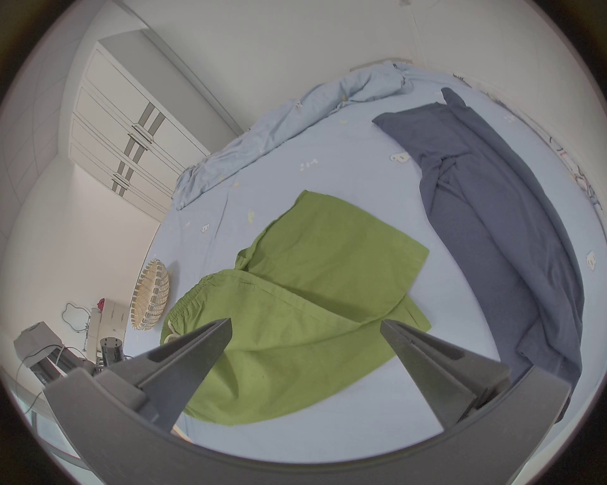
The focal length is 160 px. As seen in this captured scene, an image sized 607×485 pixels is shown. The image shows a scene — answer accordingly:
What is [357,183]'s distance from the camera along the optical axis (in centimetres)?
29.3

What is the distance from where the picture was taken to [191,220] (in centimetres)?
63.7

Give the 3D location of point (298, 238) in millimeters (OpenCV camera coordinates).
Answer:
(-7, -6, 280)

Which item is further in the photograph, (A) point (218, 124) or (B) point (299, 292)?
(A) point (218, 124)

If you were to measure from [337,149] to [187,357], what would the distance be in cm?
45.1

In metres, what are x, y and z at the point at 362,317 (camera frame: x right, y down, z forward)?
(0.069, 0.088, 0.176)

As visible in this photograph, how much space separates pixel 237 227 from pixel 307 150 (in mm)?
296

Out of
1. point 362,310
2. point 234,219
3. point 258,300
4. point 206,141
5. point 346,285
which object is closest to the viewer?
point 362,310

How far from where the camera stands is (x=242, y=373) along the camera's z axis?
194 millimetres

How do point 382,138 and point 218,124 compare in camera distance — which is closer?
point 382,138

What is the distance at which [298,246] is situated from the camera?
0.272 meters

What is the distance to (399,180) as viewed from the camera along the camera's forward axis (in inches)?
9.96

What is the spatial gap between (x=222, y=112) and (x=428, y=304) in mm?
1866

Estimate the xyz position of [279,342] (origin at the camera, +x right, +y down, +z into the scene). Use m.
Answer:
(-0.031, 0.133, 0.196)

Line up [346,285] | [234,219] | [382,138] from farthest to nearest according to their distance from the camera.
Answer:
1. [234,219]
2. [382,138]
3. [346,285]

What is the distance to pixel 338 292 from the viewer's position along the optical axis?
0.205m

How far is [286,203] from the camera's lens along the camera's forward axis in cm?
36.1

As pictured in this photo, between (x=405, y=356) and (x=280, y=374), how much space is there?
0.617 ft

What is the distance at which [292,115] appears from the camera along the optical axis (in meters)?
0.523

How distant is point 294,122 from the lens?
0.519 meters

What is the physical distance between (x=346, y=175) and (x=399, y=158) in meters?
0.113

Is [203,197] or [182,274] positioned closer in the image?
[182,274]

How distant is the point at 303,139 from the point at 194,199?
0.637 metres
